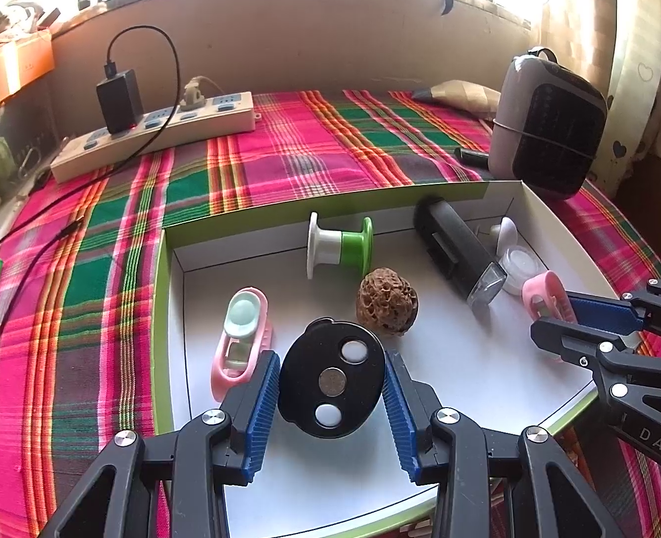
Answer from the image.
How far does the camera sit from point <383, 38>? 16.0 in
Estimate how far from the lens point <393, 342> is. 5.6 in
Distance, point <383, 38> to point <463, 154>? 12.1 in
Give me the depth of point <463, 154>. 10.8 in
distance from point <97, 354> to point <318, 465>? 5.0 in
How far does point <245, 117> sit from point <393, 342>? 10.4 in
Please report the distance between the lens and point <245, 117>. 11.0 in
